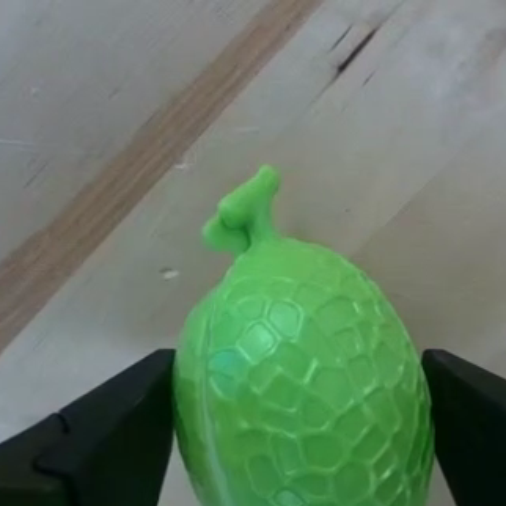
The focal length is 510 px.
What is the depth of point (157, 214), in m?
0.117
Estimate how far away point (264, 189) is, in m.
0.114
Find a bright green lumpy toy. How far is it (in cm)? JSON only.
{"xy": [307, 437], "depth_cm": 8.4}
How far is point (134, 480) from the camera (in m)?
0.080
